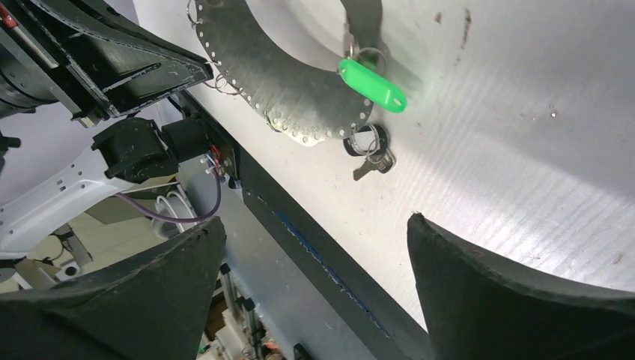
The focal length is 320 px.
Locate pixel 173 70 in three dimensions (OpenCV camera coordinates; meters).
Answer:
(-0.111, -0.086, 0.246)

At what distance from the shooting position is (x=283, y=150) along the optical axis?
35.2 centimetres

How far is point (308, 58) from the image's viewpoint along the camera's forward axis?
0.256 metres

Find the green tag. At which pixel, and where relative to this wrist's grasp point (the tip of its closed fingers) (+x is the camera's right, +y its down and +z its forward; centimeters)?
(373, 85), offset (3.2, -7.3, 3.3)

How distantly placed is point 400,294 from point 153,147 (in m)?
0.374

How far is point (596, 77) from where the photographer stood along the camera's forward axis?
0.413 feet

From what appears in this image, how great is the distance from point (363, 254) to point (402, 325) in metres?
0.077

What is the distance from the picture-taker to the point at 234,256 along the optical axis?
0.739m

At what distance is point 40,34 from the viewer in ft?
0.690

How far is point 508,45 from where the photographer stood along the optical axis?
0.474 ft

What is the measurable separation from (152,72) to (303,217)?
0.708 feet

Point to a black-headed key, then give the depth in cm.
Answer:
[371, 149], 24.2 cm

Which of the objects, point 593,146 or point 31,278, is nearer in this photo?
point 593,146

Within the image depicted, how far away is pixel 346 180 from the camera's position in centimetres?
28.4

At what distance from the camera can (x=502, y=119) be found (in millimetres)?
160

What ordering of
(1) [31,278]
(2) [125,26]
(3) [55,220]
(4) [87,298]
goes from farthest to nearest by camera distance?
(1) [31,278] → (3) [55,220] → (2) [125,26] → (4) [87,298]

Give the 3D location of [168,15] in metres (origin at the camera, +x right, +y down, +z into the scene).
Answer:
(-0.215, -0.240, 0.461)

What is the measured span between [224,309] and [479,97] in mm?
1164

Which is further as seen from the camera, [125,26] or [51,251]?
[51,251]
